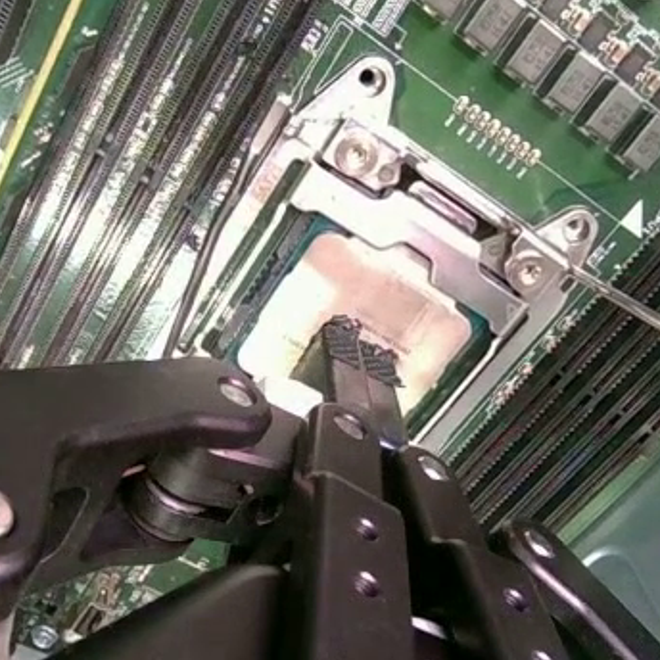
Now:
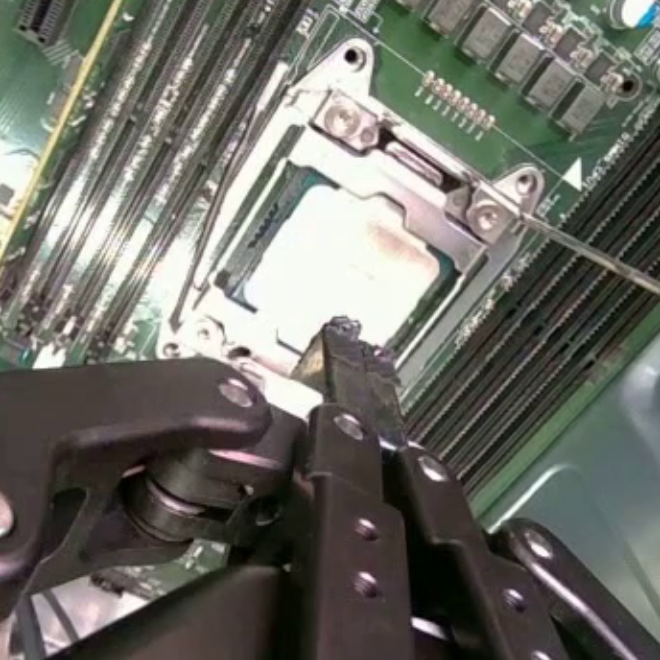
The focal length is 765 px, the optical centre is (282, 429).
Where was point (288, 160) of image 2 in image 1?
[290, 202]
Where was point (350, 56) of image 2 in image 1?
[366, 78]
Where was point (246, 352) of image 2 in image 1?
hidden
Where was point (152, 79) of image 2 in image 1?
[124, 105]
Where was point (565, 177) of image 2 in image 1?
[622, 222]
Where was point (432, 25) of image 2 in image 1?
[468, 41]
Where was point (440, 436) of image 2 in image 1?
hidden
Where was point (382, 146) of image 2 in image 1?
[404, 187]
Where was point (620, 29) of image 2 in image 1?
out of view
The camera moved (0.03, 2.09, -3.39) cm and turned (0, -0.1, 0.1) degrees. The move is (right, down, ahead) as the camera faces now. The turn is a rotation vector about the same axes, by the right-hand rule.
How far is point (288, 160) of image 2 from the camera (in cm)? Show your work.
In image 1: (290, 202)
Lens distortion: small
With the camera's turn undone = (290, 202) rotated by (0, 0.1, -0.1) degrees = (291, 202)
Shift in y = 202 - 160 = 42 px
Pixels from centre = 202 - 429 = -227 px
Depth = (focal length * move down - pixels from centre * move ahead) / shift = (765 * 2.09 - (-227) * (-3.39)) / 42 = (1598.85 - 769.53) / 42 = 829.32 / 42 = 19.7 cm
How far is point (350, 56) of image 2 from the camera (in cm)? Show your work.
In image 1: (366, 78)
Lens distortion: small
With the camera's turn undone = (366, 78) rotated by (0, 0.1, -0.1) degrees = (367, 78)
Shift in y = 78 - 56 = 22 px
Pixels from centre = 78 - 429 = -351 px
Depth = (focal length * move down - pixels from centre * move ahead) / shift = (765 * 2.09 - (-351) * (-3.39)) / 22 = (1598.85 - 1189.89) / 22 = 408.96 / 22 = 18.6 cm
